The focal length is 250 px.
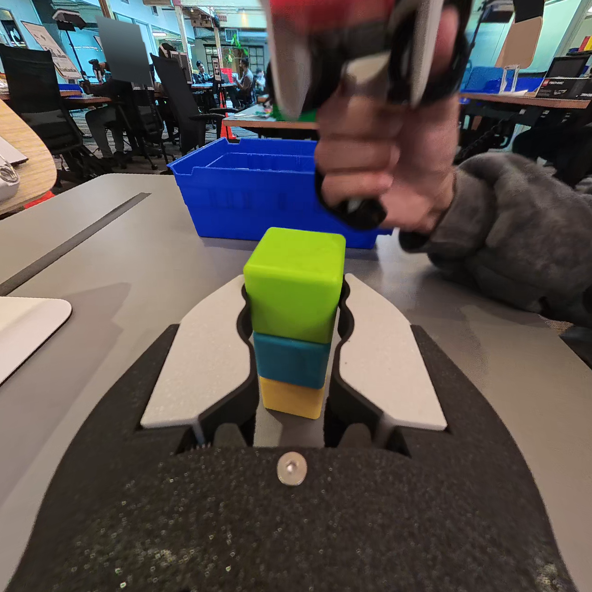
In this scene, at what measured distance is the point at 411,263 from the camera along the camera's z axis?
33.6cm

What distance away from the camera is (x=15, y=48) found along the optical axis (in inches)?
66.67

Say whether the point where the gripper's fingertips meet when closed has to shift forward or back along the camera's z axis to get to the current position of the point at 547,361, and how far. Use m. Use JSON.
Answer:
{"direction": "forward", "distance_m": 0.077}

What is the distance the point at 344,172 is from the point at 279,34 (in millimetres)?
77

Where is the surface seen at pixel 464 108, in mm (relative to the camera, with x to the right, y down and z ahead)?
(1497, -1665, 2211)

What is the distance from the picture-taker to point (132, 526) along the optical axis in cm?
4.2

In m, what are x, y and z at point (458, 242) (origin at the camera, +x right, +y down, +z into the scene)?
(0.159, -0.053, 0.243)

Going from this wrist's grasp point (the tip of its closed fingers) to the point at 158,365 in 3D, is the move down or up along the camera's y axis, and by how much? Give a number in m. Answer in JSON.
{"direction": "down", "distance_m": 0.031}

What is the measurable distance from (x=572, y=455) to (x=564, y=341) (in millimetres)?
130

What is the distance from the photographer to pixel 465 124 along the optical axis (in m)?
3.041

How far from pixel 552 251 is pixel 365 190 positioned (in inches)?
7.52

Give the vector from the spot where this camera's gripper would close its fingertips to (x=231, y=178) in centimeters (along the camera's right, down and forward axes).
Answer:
(-7.9, -13.6, 16.4)

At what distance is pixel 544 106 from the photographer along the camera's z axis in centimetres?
148.0

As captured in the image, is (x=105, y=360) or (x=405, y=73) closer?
(x=405, y=73)

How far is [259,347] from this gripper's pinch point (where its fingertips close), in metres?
0.043

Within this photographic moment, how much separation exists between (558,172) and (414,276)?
2.093 metres

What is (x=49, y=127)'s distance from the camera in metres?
2.056

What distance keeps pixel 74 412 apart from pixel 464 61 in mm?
318

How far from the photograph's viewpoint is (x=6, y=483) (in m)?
0.147

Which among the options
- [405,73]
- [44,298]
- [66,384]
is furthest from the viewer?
[44,298]

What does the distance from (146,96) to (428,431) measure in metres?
3.694

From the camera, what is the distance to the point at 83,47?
177.94 inches

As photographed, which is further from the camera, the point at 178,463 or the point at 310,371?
the point at 310,371

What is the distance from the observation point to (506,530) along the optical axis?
0.146ft

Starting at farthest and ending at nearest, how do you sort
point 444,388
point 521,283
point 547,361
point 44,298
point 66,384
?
point 44,298, point 521,283, point 547,361, point 66,384, point 444,388

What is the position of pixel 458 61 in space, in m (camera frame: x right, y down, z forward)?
(0.079, -0.114, 0.120)

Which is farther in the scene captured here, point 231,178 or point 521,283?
point 231,178
